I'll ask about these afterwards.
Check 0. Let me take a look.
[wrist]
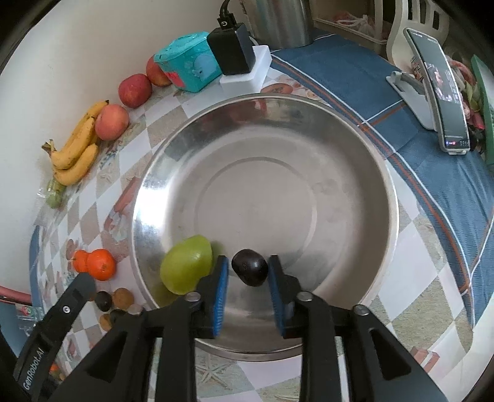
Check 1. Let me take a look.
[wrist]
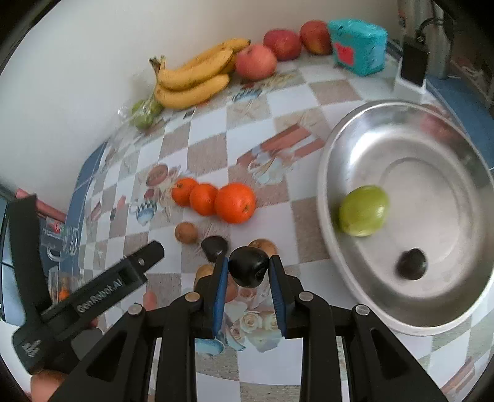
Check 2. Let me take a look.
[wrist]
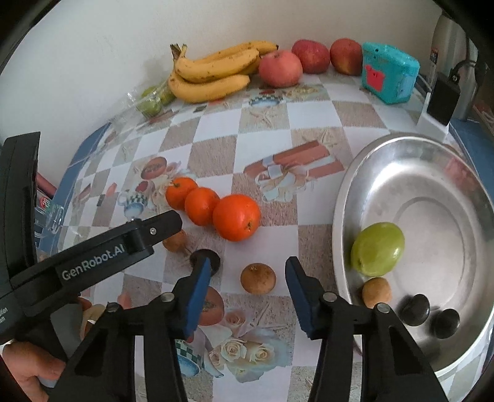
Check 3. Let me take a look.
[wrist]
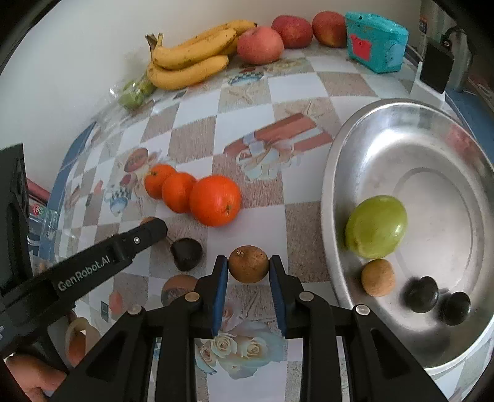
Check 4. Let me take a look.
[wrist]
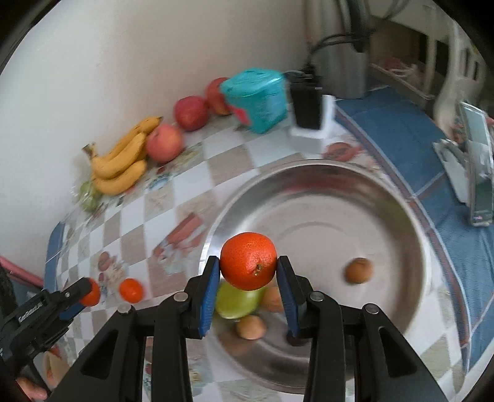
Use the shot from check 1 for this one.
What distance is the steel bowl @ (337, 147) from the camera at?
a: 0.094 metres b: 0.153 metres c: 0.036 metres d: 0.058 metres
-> b
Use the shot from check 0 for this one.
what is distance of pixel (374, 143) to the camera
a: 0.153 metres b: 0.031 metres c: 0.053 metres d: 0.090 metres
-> a
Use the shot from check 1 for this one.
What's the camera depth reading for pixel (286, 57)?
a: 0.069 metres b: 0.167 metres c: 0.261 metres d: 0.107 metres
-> c
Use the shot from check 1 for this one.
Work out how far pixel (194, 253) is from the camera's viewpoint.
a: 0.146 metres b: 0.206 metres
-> b
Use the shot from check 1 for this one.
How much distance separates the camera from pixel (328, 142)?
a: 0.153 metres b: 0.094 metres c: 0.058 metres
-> a
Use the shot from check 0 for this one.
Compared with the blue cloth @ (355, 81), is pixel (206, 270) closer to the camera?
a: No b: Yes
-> b
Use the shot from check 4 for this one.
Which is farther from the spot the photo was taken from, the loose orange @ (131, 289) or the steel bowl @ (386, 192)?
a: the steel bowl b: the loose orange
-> b
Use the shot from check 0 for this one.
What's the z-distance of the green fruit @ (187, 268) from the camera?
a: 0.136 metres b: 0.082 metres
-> a
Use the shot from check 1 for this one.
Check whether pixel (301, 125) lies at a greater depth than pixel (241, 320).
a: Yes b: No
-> a
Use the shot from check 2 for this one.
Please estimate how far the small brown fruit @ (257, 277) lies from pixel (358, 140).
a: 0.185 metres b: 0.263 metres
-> a
